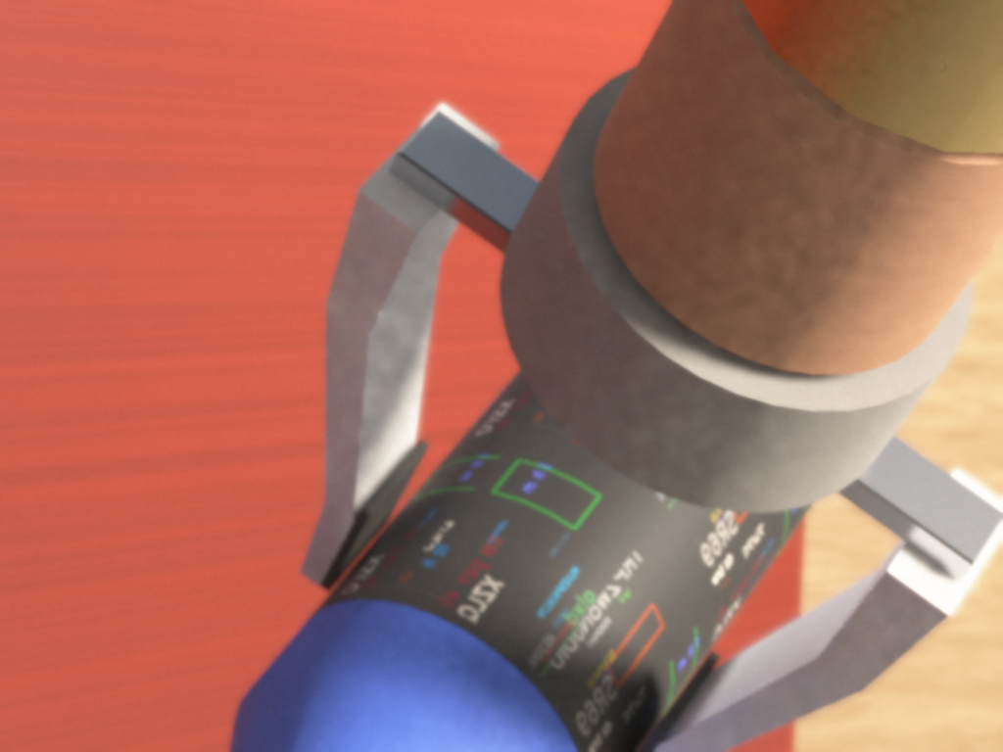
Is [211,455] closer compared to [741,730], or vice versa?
[741,730]

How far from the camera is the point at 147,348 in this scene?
3.060 ft

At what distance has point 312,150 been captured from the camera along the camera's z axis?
0.995m

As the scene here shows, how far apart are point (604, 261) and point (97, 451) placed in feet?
1.449

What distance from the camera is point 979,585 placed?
3.209m

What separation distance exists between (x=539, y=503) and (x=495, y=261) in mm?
481

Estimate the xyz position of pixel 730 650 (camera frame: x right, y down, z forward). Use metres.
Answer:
(0.091, 0.109, 1.254)

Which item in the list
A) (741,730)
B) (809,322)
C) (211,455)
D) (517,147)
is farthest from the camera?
(517,147)

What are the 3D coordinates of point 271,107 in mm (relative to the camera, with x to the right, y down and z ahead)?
(-71, -83, 975)

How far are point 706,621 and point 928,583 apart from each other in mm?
105

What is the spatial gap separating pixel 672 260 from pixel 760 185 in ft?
0.084

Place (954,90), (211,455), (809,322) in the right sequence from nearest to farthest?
1. (954,90)
2. (809,322)
3. (211,455)

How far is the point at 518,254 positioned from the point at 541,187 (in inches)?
0.47

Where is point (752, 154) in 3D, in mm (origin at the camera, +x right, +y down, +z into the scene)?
(37, -33, 464)

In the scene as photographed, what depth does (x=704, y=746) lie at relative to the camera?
0.586 meters

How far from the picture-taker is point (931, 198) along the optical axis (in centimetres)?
46.0

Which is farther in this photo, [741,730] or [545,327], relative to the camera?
[741,730]

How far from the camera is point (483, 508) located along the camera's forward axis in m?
0.611

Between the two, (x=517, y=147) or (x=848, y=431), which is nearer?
(x=848, y=431)

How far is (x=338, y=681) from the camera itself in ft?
1.900

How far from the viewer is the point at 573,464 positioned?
2.033 ft

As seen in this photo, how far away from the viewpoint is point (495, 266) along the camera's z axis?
1.088 m
